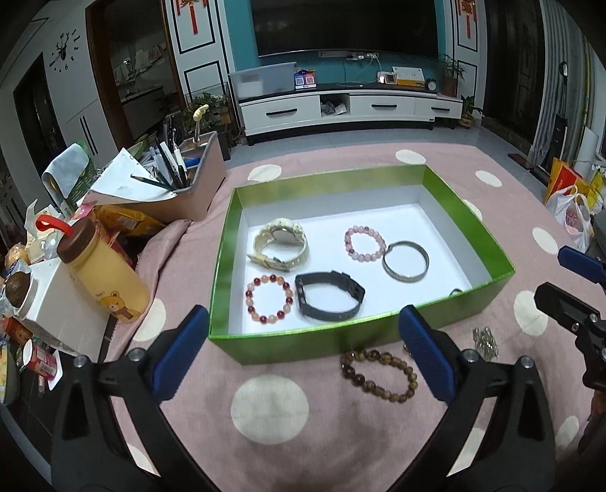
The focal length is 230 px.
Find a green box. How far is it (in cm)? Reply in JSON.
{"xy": [289, 346], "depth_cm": 16.8}
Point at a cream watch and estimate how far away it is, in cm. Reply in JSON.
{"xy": [283, 231], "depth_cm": 28.4}
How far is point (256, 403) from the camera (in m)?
0.173
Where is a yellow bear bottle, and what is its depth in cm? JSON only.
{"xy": [112, 282], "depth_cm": 20.5}
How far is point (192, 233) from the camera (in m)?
0.352
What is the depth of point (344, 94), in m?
1.591
